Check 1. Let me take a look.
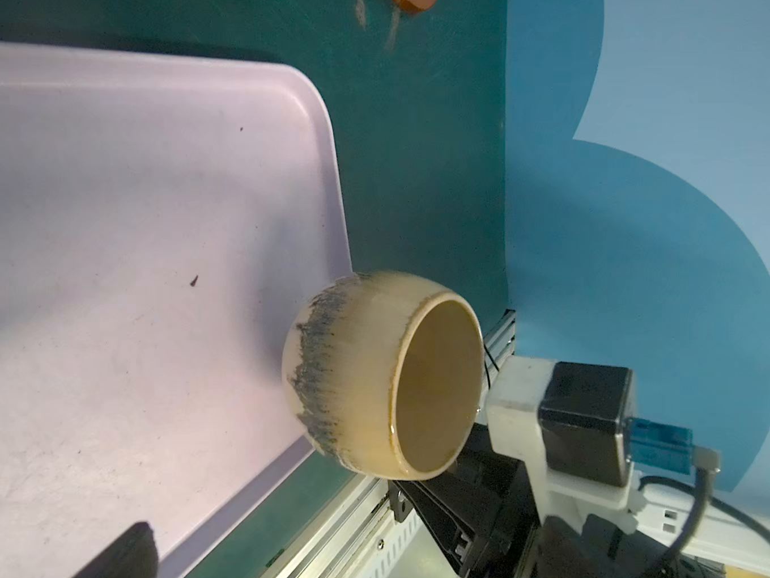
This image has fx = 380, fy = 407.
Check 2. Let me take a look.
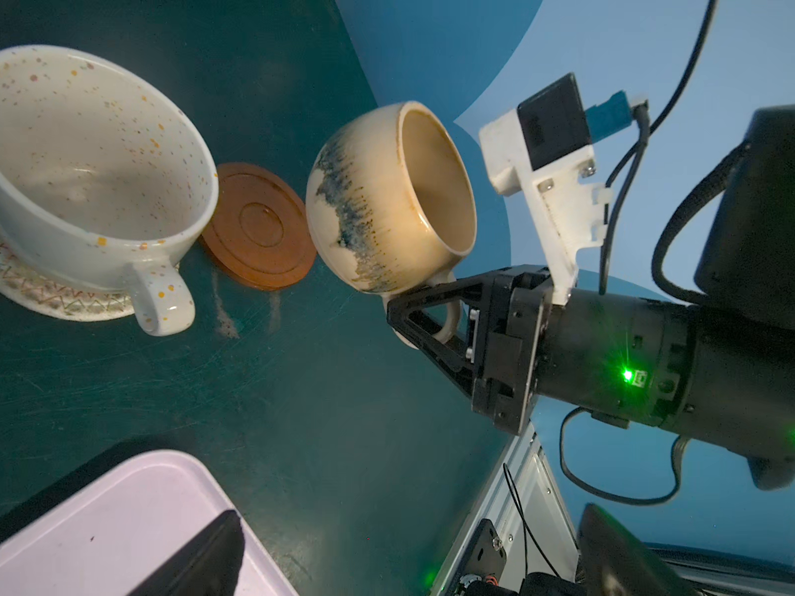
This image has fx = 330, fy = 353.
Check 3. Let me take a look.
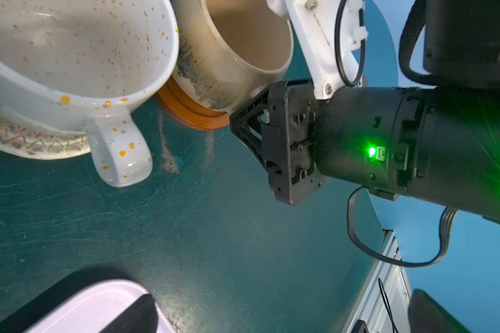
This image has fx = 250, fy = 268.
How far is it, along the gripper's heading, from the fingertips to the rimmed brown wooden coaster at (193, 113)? 6.7 in
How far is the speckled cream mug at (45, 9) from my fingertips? 8.8 in
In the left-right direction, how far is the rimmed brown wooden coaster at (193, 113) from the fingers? 3.3 in to the left
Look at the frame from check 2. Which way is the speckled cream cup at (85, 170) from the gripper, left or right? left
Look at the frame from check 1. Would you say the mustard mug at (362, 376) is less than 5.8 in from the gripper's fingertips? yes
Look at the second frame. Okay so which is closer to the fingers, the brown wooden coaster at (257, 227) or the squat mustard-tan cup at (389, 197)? the squat mustard-tan cup
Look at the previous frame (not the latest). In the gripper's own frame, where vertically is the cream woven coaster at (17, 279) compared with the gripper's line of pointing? 1.1 in up
